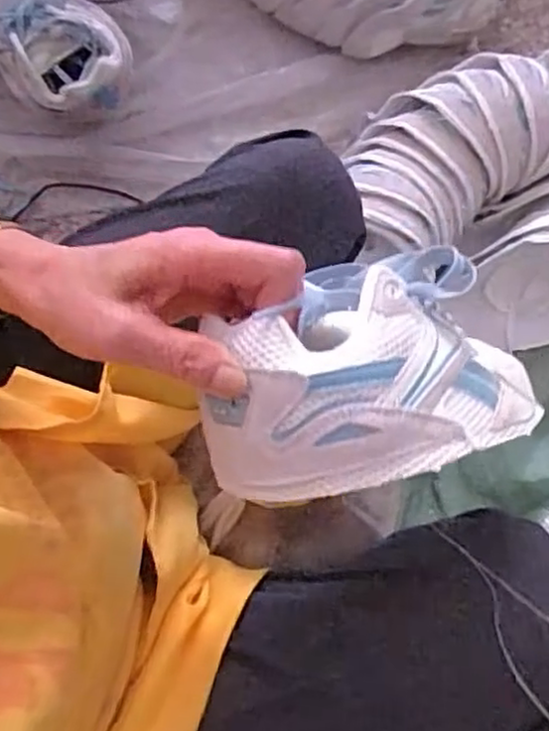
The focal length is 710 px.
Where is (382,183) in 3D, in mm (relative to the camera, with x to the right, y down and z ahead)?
(124, -209, 790)

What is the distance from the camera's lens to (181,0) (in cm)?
95.9

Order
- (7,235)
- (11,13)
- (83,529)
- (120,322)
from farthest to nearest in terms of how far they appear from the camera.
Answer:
(11,13) → (83,529) → (7,235) → (120,322)

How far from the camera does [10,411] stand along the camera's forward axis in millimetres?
411

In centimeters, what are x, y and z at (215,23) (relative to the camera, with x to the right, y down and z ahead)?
(-8.3, -48.4, 95.5)

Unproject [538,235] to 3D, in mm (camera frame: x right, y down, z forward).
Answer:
(300, -148, 784)

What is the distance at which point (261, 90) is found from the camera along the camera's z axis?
920 mm

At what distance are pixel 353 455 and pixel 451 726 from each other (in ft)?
0.63

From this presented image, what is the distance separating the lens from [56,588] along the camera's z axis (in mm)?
330

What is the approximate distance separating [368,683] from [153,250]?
0.26 m

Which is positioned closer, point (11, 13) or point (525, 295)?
point (11, 13)

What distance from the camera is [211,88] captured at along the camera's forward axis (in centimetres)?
92.8

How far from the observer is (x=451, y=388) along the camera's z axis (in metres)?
0.33

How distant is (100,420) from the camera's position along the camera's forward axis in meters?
0.41

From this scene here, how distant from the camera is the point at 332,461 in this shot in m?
0.30

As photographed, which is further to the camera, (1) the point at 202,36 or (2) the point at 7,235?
(1) the point at 202,36

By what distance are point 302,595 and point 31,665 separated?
181 millimetres

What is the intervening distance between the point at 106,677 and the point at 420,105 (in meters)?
0.67

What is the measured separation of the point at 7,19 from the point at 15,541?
0.66 meters

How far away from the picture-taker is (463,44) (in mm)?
968

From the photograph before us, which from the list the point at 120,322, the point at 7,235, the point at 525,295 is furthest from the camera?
the point at 525,295

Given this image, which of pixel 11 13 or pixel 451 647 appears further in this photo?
pixel 11 13

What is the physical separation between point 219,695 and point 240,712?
0.01 meters
